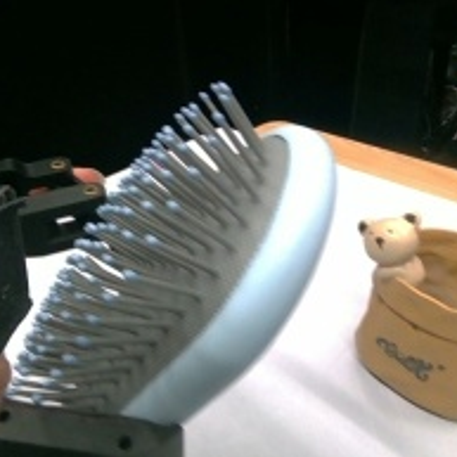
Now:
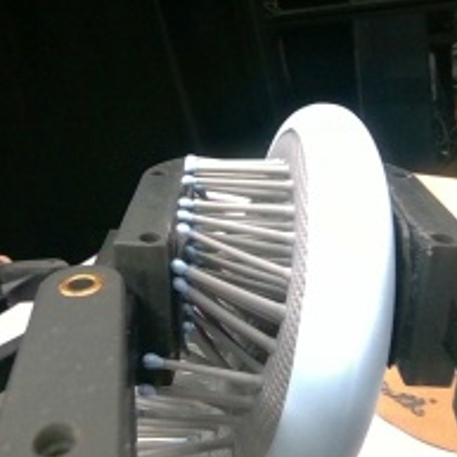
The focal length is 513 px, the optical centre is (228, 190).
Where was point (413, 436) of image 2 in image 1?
[405, 399]
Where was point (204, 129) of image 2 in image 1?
[197, 82]
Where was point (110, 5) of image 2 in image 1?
out of view
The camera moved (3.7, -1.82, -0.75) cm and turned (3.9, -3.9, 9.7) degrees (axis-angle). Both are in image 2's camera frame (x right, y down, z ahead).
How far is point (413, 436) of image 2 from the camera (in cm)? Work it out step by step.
Match in image 1: (405, 399)
Lens distortion: small
Without the rotation = (405, 399) rotated by (-3.9, 3.9, -9.7) degrees = (489, 409)
Parallax in x = 489 - 413 = 76 px
Pixels from centre = 489 - 228 = 261 px
Depth = (focal length * move right - pixels from centre * move ahead) / parallax = (513 * 3.7 - 261 * (-0.75)) / 76 = (1898.1 - (-195.75)) / 76 = 2093.85 / 76 = 27.6 cm
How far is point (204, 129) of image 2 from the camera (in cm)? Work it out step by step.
Match in image 1: (197, 82)
Lens distortion: small
Without the rotation = (197, 82) rotated by (-3.9, 3.9, -9.7) degrees = (217, 122)
Parallax in x = 217 - 204 = 13 px
Pixels from centre = 217 - 228 = -11 px
Depth = (focal length * move right - pixels from centre * move ahead) / parallax = (513 * 3.7 - (-11) * (-0.75)) / 13 = (1898.1 - 8.25) / 13 = 1889.85 / 13 = 145.4 cm
